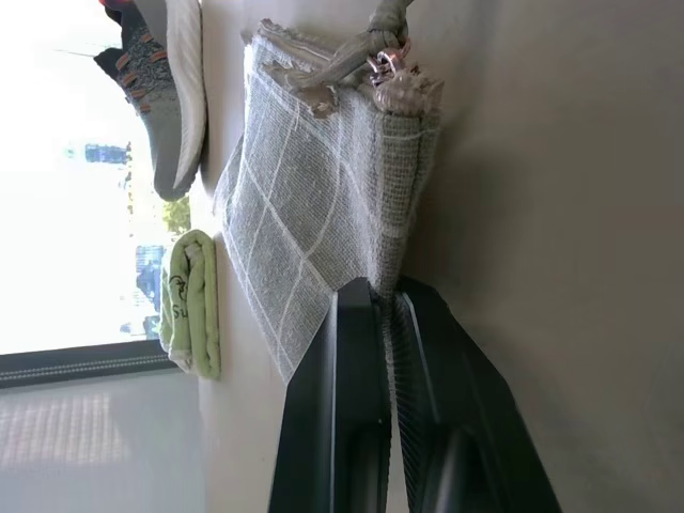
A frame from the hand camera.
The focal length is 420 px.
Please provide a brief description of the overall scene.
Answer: The photo, which appears turned on its side, shows a black gripper at a piece of grey woven fabric with a pale criss-cross pattern and a knotted end. The fabric lies on a plain, light-coloured surface, with a grey sports shoe and a green cloth nearby. A bright window is visible in the background.
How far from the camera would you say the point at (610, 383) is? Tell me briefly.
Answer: 66 mm or so.
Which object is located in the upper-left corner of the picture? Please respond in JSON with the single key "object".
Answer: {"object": "shoe"}
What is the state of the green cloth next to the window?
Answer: Folded or rolled up
